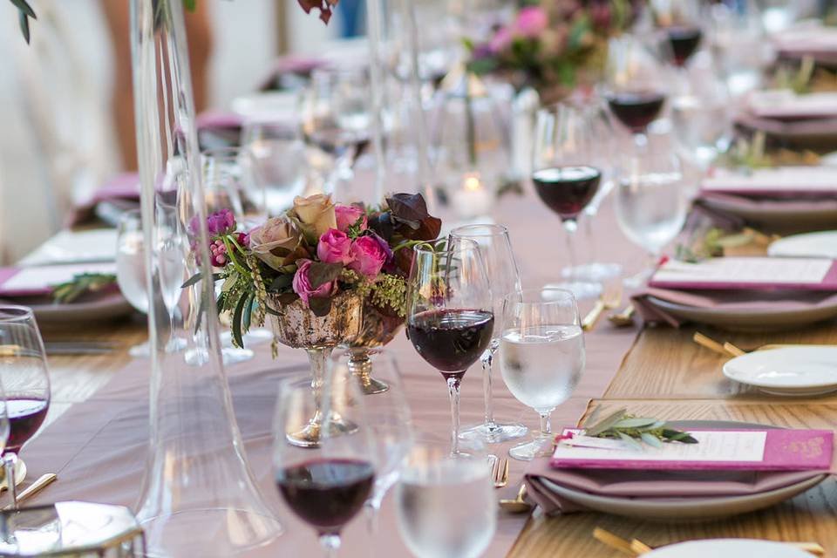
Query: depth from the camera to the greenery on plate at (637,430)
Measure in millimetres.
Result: around 1879 millimetres
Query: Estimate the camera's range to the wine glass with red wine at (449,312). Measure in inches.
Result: around 76.6 inches
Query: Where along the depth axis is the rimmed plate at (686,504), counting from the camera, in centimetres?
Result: around 176.7 centimetres
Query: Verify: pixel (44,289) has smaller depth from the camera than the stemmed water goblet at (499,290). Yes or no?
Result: no
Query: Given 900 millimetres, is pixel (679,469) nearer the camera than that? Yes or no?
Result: no
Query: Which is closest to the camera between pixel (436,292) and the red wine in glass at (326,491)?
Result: the red wine in glass at (326,491)
